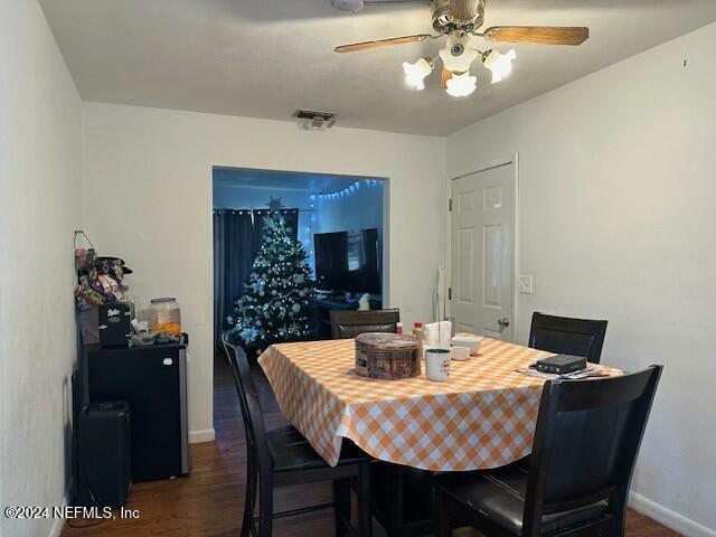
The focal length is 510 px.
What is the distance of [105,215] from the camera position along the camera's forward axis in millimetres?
3449

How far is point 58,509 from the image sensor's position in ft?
7.84

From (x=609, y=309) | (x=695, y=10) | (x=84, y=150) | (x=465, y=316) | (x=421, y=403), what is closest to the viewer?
(x=421, y=403)

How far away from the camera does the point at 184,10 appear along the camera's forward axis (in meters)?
2.17

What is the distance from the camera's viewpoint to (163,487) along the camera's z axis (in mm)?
2885

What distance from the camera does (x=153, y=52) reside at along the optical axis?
2598mm

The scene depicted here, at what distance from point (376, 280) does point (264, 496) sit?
12.2 ft

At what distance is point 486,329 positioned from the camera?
12.8 feet

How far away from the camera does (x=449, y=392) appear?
169 centimetres

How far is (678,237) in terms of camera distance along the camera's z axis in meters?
2.47

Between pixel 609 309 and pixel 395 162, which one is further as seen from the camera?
pixel 395 162

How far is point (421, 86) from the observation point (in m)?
2.16

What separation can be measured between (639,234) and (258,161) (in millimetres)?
2603

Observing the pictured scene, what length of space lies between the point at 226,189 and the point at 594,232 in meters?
5.52

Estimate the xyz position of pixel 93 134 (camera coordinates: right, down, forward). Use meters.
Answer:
(-1.79, -0.90, 3.41)

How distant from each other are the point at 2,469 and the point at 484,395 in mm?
1538

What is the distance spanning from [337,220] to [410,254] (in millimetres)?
2742

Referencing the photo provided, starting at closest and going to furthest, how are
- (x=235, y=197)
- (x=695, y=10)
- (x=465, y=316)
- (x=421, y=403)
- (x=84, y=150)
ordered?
(x=421, y=403) < (x=695, y=10) < (x=84, y=150) < (x=465, y=316) < (x=235, y=197)

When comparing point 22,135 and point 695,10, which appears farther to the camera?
point 695,10

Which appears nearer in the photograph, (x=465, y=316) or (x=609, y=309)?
(x=609, y=309)

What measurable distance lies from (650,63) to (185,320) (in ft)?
10.7

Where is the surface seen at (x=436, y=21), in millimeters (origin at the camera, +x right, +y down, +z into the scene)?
(311, -974, 1995)

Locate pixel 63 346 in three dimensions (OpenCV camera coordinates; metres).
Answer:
(-1.54, 0.40, 2.63)
